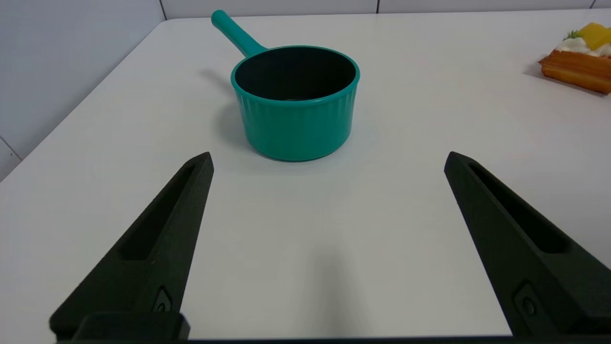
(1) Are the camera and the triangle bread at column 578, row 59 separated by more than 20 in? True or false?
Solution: False.
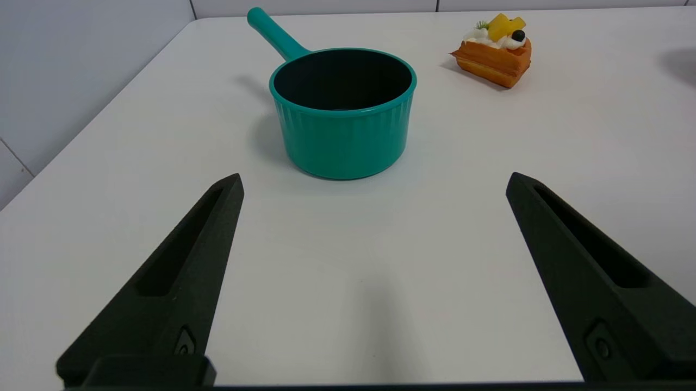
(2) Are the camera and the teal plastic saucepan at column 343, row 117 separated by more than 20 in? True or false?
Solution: False.
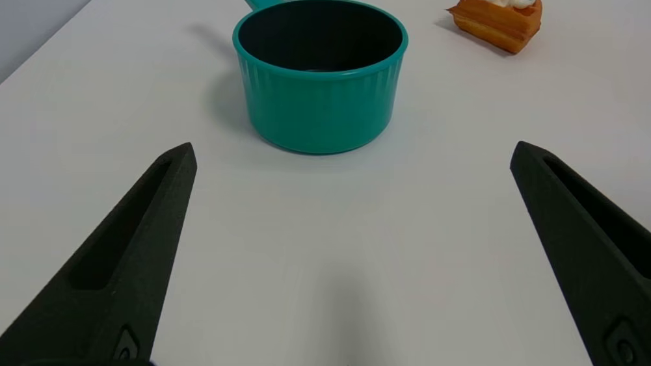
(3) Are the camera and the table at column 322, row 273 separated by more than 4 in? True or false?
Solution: True.
